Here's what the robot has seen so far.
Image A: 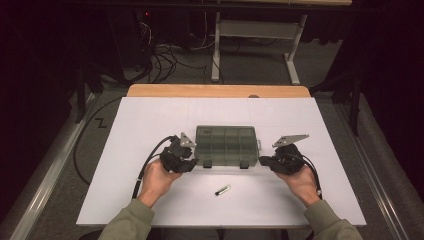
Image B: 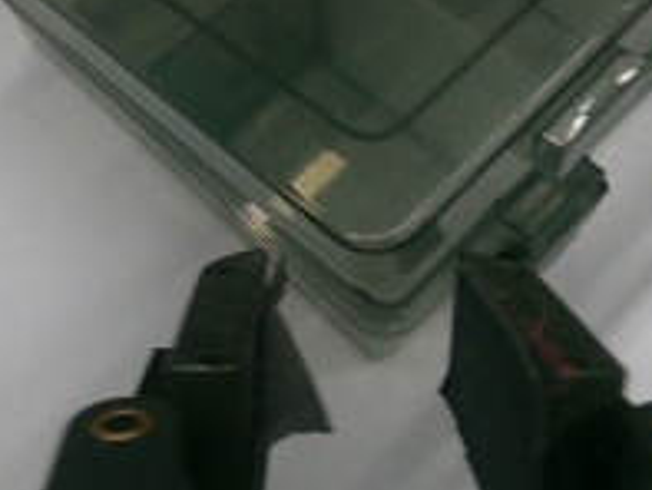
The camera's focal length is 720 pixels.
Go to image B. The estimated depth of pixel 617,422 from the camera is 0.081 m.
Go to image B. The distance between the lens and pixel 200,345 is 0.085 m.
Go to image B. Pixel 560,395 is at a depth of 0.081 m.
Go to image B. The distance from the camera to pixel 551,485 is 0.083 m.
